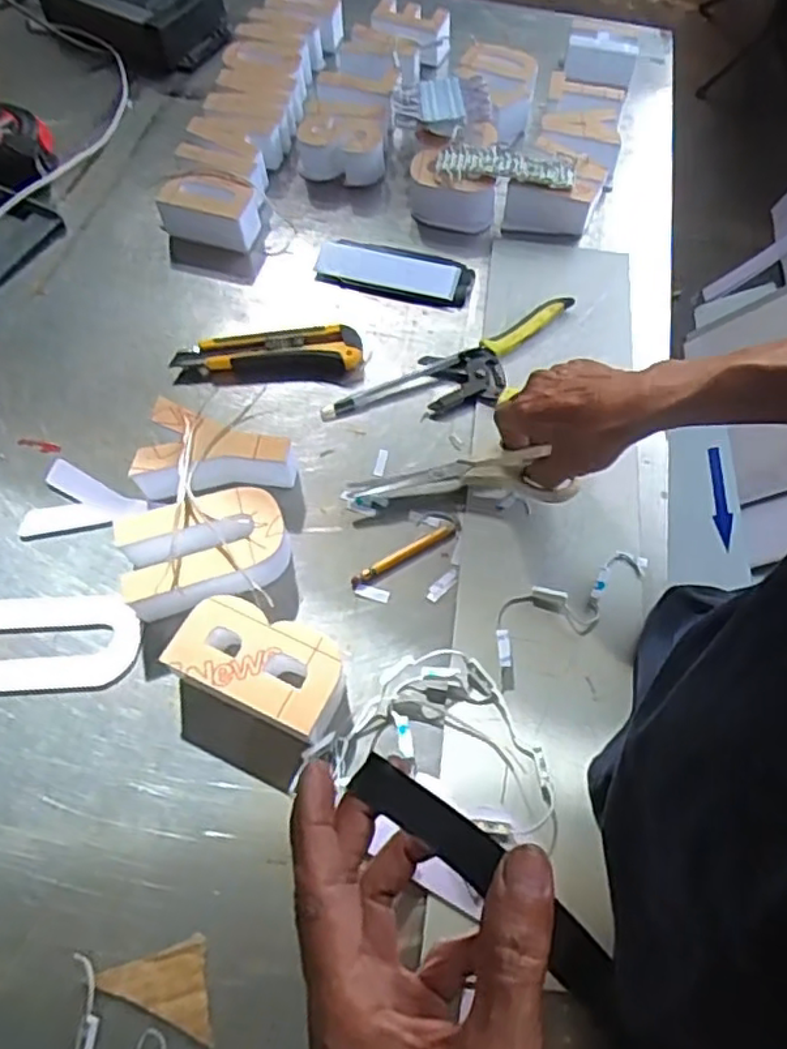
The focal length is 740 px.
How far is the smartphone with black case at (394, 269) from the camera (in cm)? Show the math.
Edge pixels: (317, 259), (471, 288)
Real span across the view ≈ 15.1 cm
Span in the image = √((471 - 317)² + (288 - 259)²) = 157 px
Distance = focal length · real span / span in the image = 740 · 15.1 / 157 = 71.2 cm
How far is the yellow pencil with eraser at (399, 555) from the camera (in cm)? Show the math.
Edge pixels: (352, 587), (456, 525)
Real span across the view ≈ 9.2 cm
Span in the image = √((456 - 352)² + (587 - 525)²) = 121 px
Distance = focal length · real span / span in the image = 740 · 9.2 / 121 = 56.3 cm
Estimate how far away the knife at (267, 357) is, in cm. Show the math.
Edge pixels: (174, 354), (364, 352)
Real span across the view ≈ 16.5 cm
Span in the image = √((364 - 174)² + (354 - 352)²) = 190 px
Distance = focal length · real span / span in the image = 740 · 16.5 / 190 = 64.3 cm
